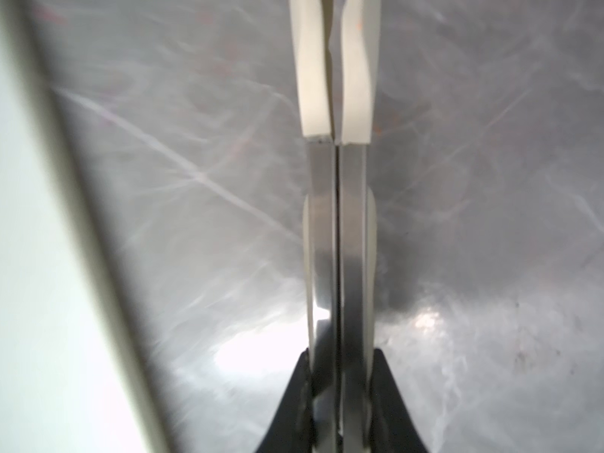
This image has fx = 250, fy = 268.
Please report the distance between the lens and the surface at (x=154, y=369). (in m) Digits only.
0.148
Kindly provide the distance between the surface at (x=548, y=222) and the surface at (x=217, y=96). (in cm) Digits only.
14.6
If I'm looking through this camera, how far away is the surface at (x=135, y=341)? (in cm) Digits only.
14.7
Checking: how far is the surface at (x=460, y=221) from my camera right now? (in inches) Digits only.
3.9
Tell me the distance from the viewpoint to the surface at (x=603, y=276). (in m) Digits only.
0.088
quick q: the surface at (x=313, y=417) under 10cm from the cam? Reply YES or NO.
YES.
